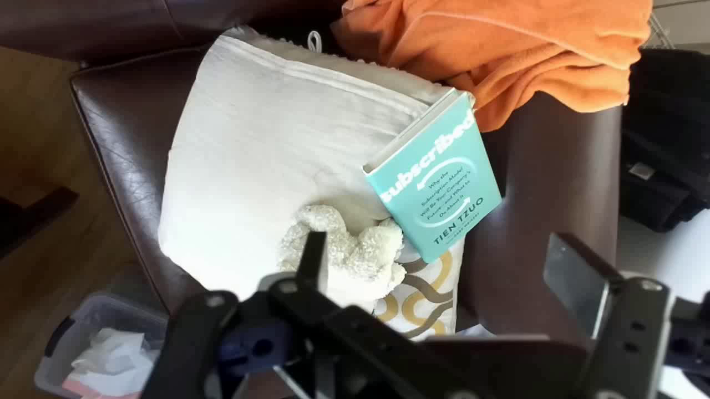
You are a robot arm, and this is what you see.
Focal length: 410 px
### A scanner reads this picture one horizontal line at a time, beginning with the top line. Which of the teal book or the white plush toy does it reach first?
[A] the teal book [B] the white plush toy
A

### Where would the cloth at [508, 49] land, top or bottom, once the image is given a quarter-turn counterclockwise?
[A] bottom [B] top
B

